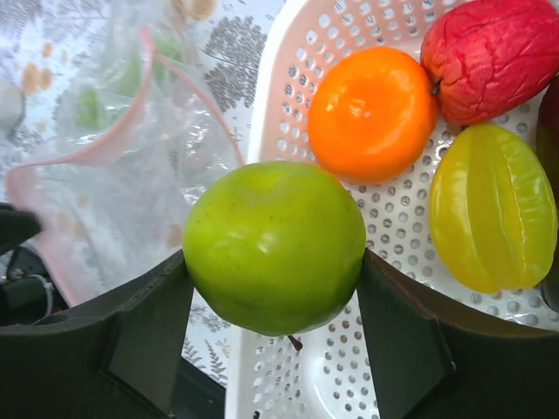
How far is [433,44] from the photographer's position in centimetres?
18.5

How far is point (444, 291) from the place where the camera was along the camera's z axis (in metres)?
0.24

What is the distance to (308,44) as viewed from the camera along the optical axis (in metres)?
0.21

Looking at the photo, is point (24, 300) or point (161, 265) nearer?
point (161, 265)

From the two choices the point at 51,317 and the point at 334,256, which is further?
the point at 334,256

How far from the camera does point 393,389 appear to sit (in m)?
0.10

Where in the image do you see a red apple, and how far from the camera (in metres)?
(493, 57), 0.167 metres

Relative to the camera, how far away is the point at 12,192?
0.19 metres

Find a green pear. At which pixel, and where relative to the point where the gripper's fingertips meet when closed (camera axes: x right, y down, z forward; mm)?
(274, 244), offset (0, -9, -40)

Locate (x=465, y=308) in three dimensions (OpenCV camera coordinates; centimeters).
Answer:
(4.6, 2.3, 8.4)

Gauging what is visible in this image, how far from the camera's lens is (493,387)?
0.186 feet

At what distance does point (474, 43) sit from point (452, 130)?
0.238ft

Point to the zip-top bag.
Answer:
(113, 166)

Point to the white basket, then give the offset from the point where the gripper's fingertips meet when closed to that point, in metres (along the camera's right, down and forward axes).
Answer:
(288, 52), offset (0.007, -0.116, 0.057)

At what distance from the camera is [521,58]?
6.53 inches

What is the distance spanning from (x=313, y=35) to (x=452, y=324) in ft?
0.64

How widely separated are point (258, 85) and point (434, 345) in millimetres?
175

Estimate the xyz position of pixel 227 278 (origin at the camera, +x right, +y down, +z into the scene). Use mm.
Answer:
(-17, 21, 112)

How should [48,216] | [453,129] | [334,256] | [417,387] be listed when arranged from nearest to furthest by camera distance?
[417,387], [334,256], [48,216], [453,129]

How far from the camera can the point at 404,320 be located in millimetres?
92

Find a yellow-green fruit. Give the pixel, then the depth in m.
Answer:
(493, 205), 0.181 m

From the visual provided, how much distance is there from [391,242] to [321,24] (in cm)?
15.4
